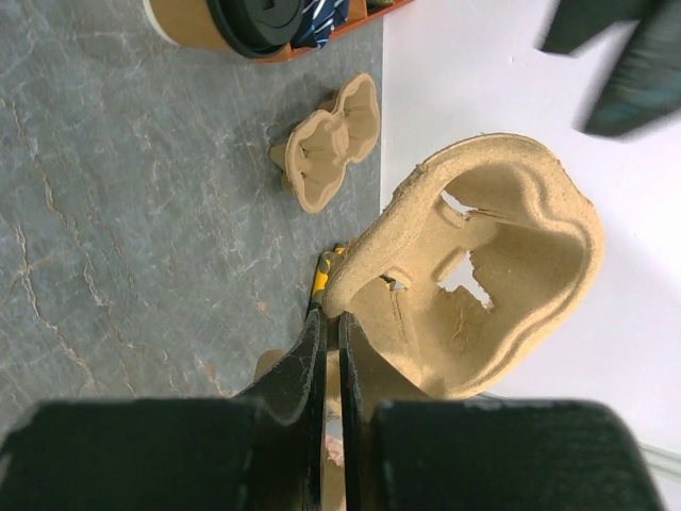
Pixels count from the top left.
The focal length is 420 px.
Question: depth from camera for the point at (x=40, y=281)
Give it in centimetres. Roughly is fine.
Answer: 29 centimetres.

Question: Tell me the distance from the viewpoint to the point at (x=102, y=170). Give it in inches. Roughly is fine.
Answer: 12 inches.

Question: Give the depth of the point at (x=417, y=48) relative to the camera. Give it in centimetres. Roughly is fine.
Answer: 65 centimetres.

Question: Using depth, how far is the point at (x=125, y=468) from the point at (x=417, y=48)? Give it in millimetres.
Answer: 726 millimetres.

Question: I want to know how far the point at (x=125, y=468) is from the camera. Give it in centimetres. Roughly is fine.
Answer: 3 centimetres.

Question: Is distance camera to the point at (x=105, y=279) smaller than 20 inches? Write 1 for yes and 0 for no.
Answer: 1

